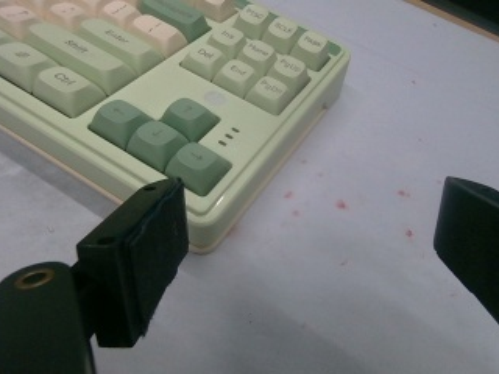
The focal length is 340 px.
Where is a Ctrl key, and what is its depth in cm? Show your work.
Pixel: (61, 89)
Edges: (58, 108), (78, 75)
Size in the image = sqrt((78 - 58)**2 + (108 - 75)**2) = 39 px
Real size ~ 1.7 cm
Depth = focal length * real size / size in the image = 340 * 1.7 / 39 = 14.8 cm
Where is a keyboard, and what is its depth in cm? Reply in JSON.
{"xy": [153, 89], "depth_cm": 15.6}
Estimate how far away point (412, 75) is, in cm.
27.8
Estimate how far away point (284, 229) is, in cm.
15.4
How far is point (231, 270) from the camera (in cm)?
13.6
